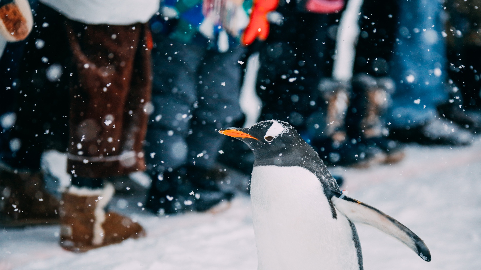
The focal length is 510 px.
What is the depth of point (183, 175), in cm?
195.5
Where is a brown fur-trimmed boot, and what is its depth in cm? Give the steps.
Location: (93, 220)
Edge pixels: (60, 211), (145, 235)
Apparent size = √((145 − 60)² + (235 − 211)²) = 88 px
True size ≈ 27.0 cm
Distance = focal length × true size / apparent size = 510 × 27.0 / 88 = 156.5 cm
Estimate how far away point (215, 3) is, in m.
1.691
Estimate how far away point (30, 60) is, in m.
1.617
